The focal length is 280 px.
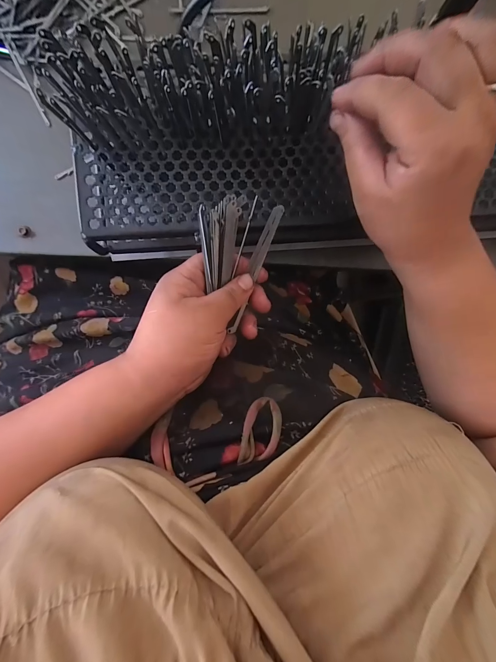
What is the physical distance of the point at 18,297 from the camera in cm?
36.3

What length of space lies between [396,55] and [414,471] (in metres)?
0.24

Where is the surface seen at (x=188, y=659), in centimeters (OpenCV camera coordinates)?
(-2.0, 11.0, 9.4)

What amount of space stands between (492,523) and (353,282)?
0.40 meters

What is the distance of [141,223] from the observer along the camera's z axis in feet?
0.75

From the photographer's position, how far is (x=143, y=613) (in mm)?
105

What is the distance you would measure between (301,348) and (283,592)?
0.18 m

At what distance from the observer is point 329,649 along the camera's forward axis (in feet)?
0.40

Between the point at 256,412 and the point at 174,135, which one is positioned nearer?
the point at 256,412

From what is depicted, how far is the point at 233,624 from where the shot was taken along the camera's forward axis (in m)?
0.11

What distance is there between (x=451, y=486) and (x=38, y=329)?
42.0 cm

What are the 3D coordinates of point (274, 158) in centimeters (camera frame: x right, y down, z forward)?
(2.3, -14.7, 23.7)

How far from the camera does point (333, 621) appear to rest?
0.13 metres

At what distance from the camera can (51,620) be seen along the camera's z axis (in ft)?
0.33

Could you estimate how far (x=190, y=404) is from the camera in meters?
0.24

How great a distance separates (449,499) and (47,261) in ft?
1.47

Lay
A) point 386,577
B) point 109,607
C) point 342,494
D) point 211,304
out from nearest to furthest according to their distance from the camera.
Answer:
point 109,607
point 386,577
point 342,494
point 211,304

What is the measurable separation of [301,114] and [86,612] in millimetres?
329

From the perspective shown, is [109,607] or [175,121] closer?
[109,607]

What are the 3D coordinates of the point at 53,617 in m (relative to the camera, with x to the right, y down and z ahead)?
(-0.071, 0.104, 0.101)

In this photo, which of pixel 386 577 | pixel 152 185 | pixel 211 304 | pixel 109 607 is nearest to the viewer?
pixel 109 607

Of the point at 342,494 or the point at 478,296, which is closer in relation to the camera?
the point at 342,494

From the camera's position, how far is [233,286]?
0.22 m
